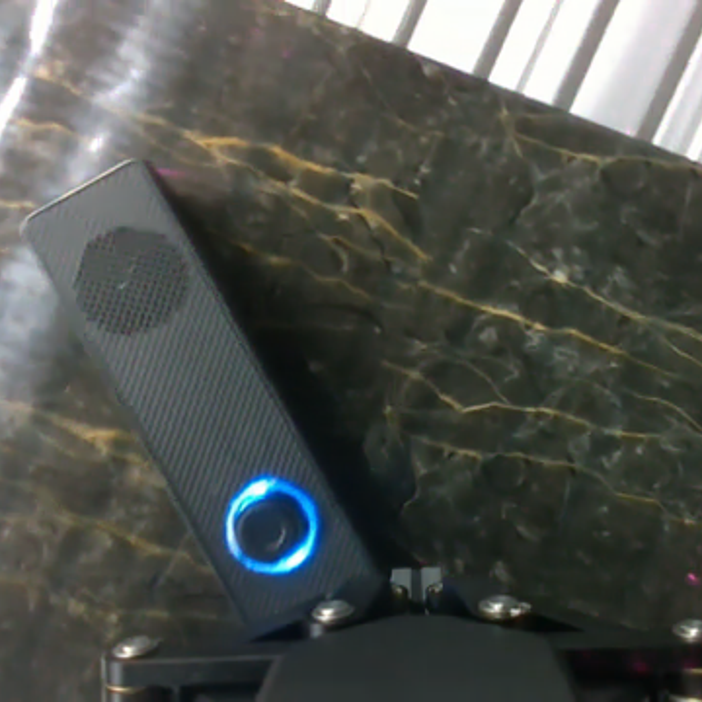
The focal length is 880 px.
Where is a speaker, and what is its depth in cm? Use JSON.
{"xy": [147, 311], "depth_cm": 34.9}
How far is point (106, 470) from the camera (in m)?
0.407
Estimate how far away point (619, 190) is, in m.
0.401
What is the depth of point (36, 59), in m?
0.407
